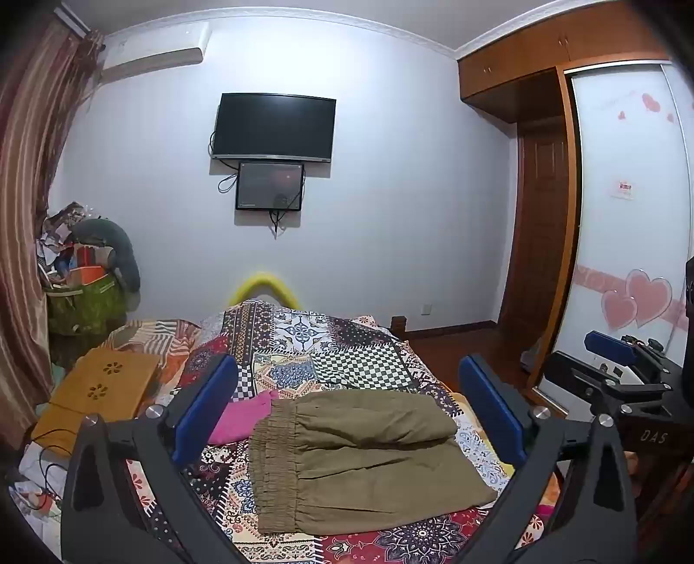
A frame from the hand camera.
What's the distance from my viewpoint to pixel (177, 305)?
59.2 inches
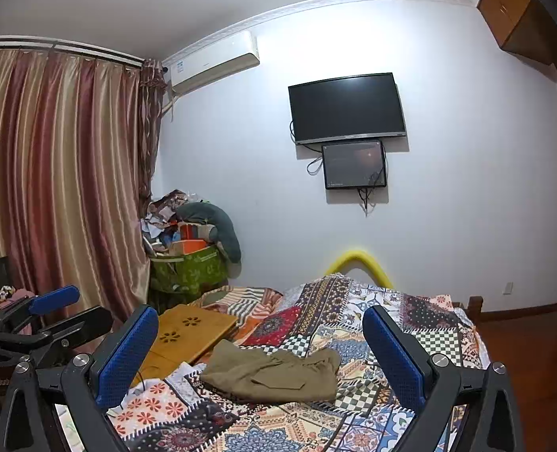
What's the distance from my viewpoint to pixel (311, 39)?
56.4 inches
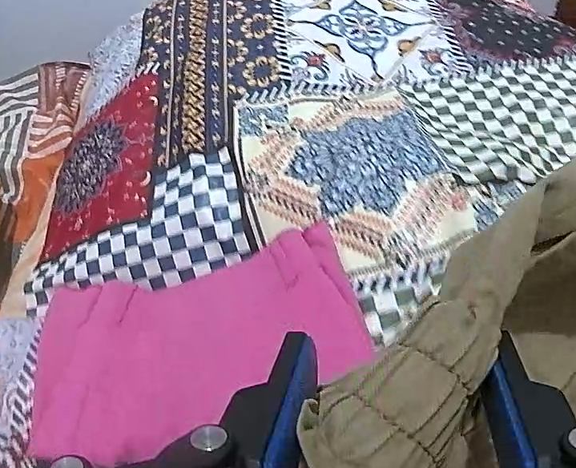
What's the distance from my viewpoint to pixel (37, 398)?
12.5 inches
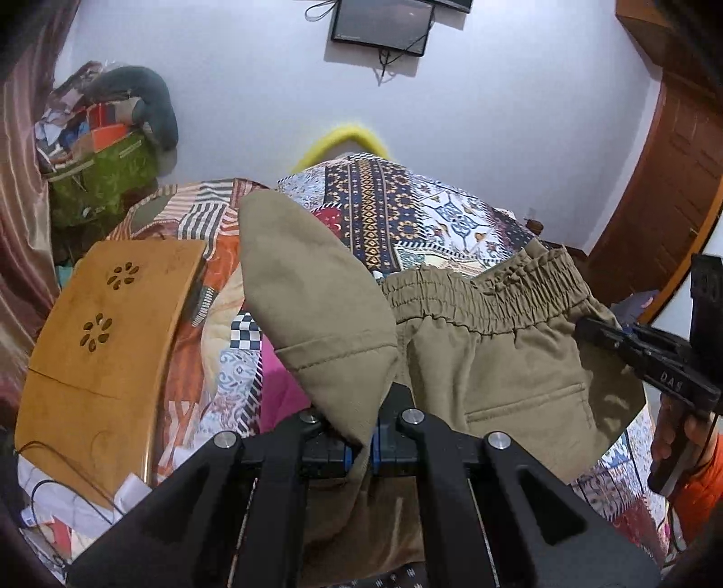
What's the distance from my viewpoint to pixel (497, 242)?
21.5 inches
